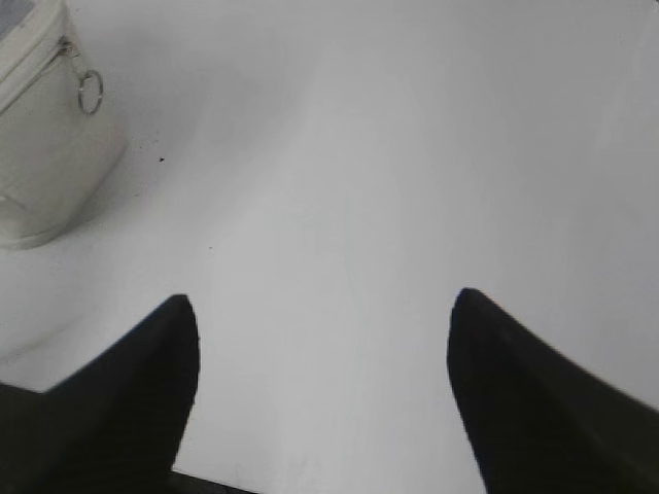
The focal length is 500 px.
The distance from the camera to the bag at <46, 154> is 30.6 centimeters.
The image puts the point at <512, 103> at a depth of 46.0 centimeters.
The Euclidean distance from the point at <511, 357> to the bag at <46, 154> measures 30.4 centimeters.
